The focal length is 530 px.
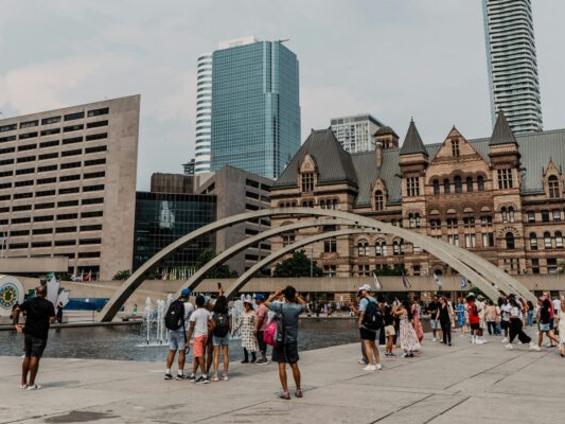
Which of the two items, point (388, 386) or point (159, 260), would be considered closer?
point (388, 386)

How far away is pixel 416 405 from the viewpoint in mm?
8294

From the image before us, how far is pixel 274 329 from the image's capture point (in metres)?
9.42

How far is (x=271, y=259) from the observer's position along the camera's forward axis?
4550 cm

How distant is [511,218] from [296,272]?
3056 cm

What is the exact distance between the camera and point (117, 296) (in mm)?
37720

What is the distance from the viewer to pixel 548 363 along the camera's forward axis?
46.5 ft

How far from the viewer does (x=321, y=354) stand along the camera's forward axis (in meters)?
16.6

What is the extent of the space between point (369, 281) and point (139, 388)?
55.7 m

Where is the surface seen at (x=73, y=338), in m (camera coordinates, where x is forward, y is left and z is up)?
(26.06, 10.12, -6.14)

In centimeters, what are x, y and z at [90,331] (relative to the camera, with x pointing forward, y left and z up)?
(3146, 1123, -698)

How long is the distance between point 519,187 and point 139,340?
6349cm

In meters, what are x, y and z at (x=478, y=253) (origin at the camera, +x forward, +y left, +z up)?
(73.51, -27.24, -5.82)

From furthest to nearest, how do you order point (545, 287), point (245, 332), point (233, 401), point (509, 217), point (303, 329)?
point (509, 217)
point (545, 287)
point (303, 329)
point (245, 332)
point (233, 401)

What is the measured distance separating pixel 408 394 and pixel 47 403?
6015 mm

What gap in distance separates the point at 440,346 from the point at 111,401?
1414 cm

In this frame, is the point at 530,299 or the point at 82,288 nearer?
the point at 530,299

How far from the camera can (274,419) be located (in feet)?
24.2

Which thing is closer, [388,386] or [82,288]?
[388,386]

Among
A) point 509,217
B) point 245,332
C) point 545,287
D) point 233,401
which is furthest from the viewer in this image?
point 509,217

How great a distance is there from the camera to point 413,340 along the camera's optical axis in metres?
15.9

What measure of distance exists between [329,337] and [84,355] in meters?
13.0

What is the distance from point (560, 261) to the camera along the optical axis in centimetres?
7012
